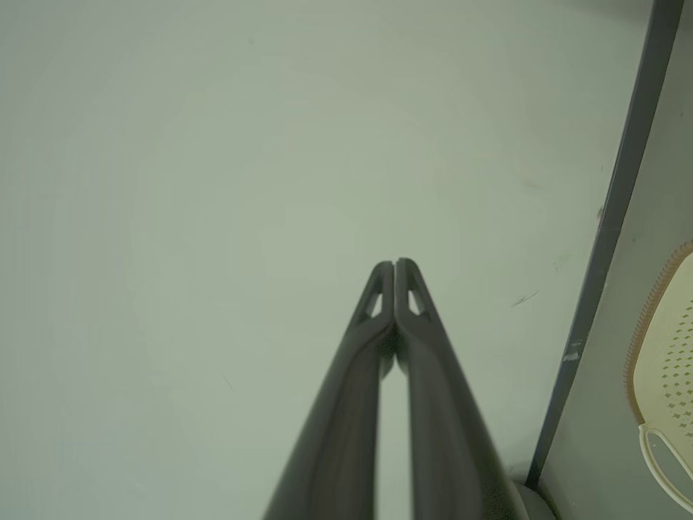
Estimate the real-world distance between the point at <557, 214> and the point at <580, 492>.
74.9cm
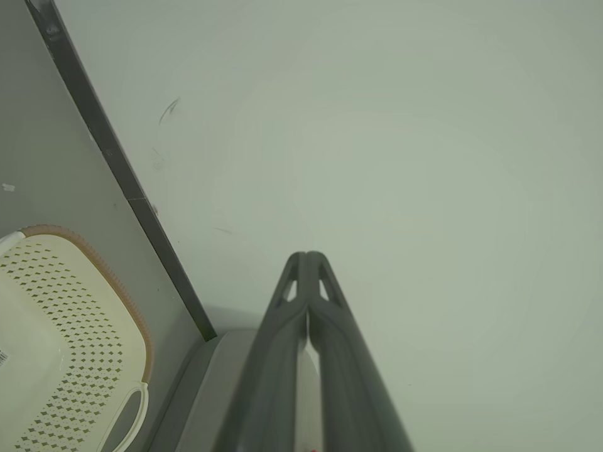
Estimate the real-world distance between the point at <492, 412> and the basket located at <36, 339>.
111.9cm
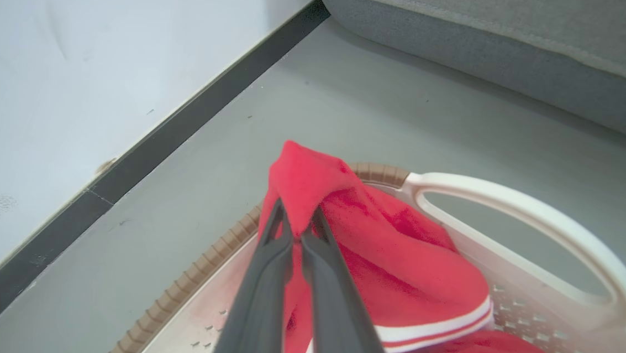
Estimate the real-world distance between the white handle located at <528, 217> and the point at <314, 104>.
31.2cm
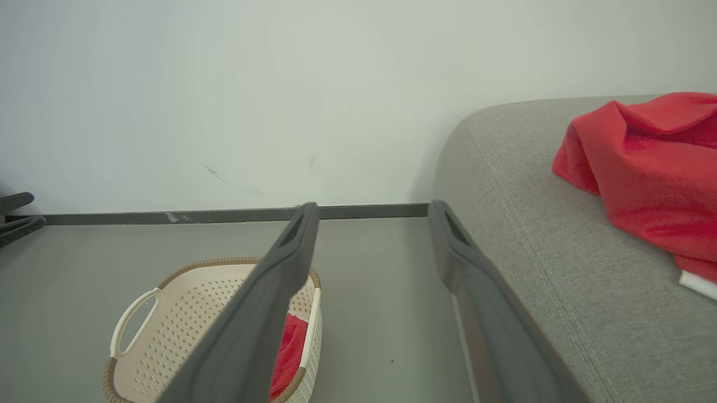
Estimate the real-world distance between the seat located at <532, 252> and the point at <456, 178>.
17.8cm
